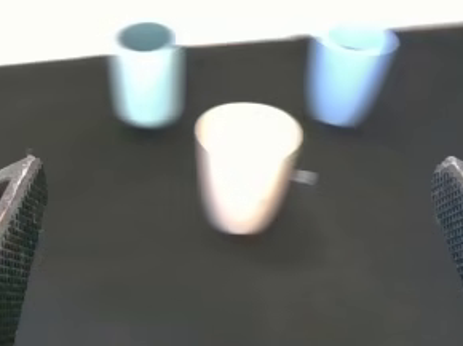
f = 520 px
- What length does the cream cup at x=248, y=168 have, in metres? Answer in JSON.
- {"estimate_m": 0.117}
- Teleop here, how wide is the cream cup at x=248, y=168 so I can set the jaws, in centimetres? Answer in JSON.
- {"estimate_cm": 8.1}
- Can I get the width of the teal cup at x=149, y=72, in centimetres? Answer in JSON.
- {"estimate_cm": 7.8}
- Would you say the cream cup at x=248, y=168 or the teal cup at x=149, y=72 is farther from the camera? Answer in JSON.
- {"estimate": "teal cup"}
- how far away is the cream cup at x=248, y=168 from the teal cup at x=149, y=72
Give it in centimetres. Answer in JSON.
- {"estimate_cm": 18.6}
